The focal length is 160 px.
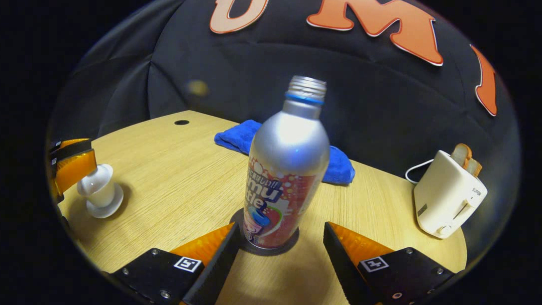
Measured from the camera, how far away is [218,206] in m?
0.190

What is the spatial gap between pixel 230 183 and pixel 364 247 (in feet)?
0.655

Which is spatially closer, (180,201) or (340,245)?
(340,245)

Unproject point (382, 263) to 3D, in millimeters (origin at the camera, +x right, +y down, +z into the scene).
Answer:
(59, 68, 49)

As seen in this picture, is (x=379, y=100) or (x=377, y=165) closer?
(x=379, y=100)

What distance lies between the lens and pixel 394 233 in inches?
6.96

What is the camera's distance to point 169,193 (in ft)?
0.658

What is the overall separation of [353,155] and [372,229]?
23.0 centimetres

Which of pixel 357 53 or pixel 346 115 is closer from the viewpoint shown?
pixel 357 53

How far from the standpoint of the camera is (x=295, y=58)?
0.972ft

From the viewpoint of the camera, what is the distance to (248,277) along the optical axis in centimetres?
10.9

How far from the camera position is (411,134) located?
25.5 centimetres

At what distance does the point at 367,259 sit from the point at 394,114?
0.329 metres

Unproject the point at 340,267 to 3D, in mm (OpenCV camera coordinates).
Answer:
(47, 92, 76)

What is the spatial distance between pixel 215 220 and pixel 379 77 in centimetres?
39.0

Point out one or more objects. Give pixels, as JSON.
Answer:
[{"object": "coaster", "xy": [288, 242]}, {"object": "water bottle", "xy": [284, 174]}]

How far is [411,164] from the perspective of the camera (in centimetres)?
29.6

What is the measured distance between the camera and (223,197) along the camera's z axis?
0.204m
